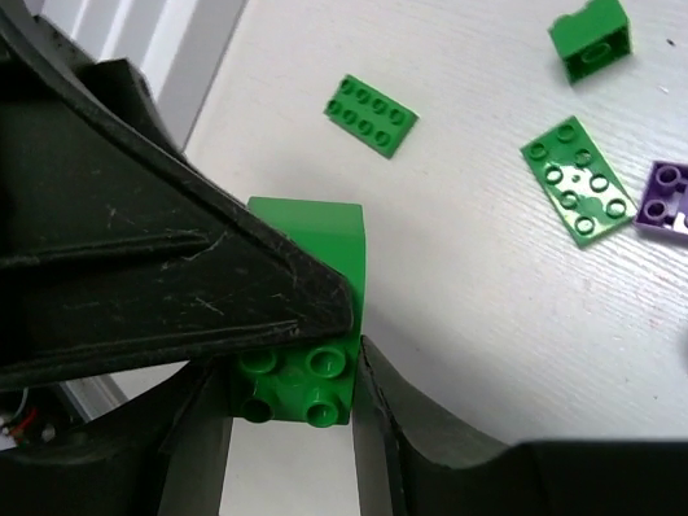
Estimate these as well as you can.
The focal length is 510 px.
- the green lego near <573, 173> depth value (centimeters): 26
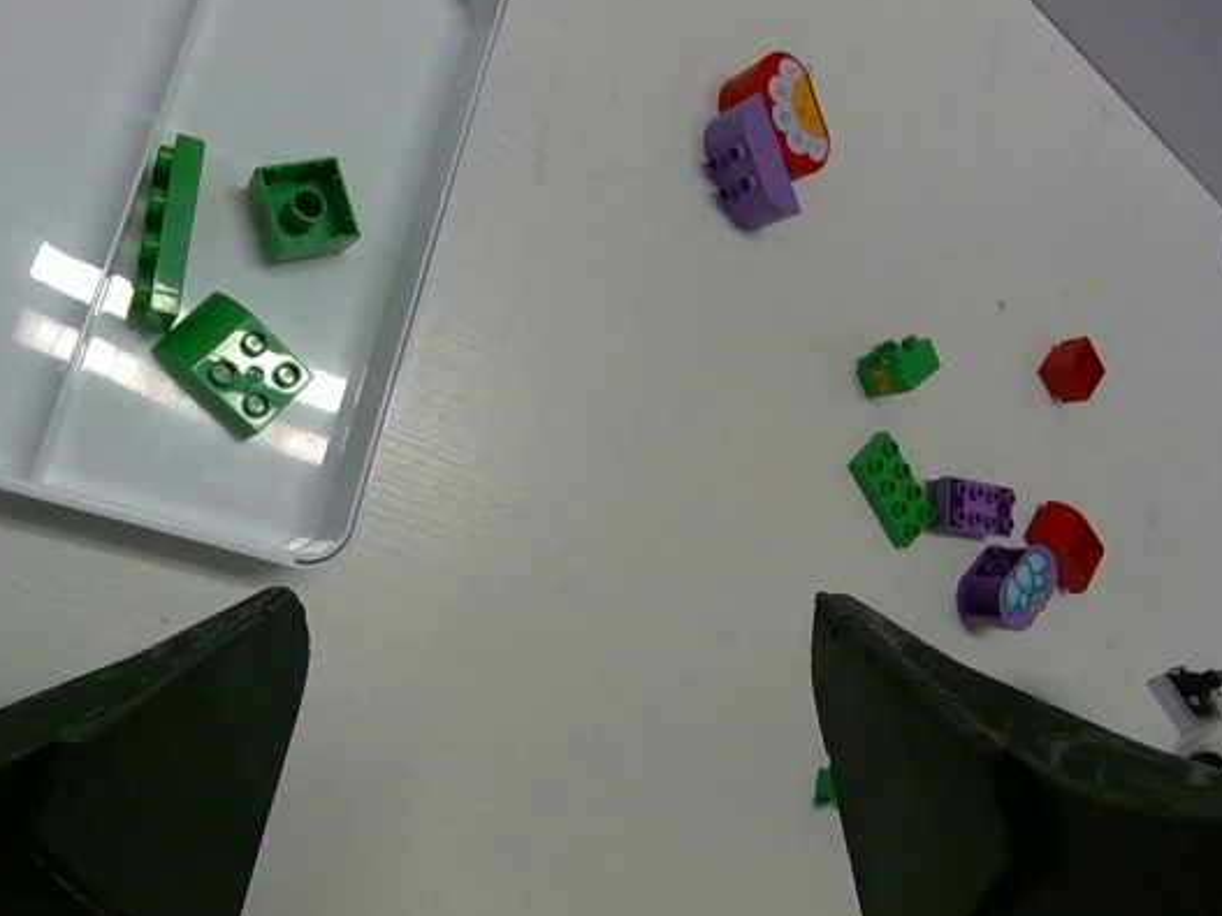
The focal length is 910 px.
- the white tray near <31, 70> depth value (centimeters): 32
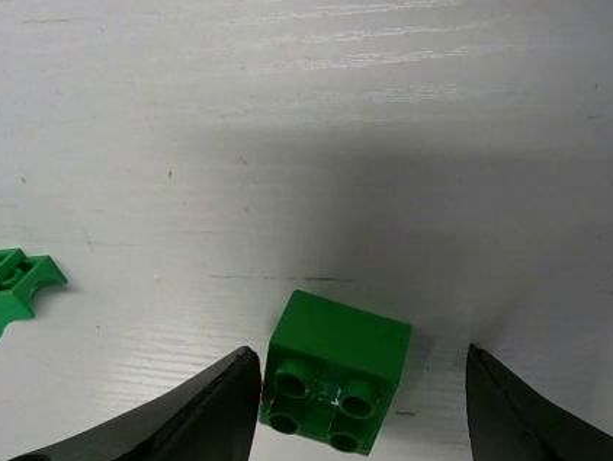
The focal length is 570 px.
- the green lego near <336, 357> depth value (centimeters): 13
